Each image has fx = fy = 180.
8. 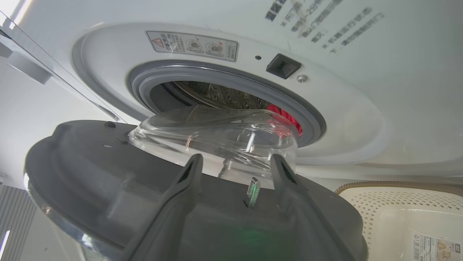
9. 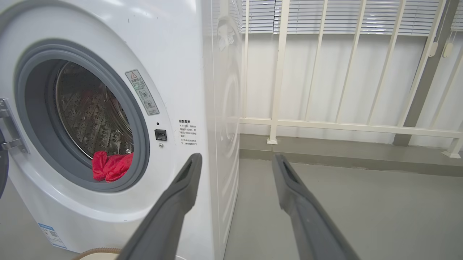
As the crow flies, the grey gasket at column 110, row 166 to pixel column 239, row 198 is 56.5 cm.
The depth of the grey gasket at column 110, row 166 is 48.3 cm.
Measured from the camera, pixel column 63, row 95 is 47.4 cm away.
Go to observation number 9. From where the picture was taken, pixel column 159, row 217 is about 6.7 cm away.
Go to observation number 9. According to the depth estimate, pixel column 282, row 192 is 8.8 cm from the camera.
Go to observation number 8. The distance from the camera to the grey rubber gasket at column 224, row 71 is 17.9 cm.
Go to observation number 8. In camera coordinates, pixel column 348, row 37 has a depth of 8.5 cm.
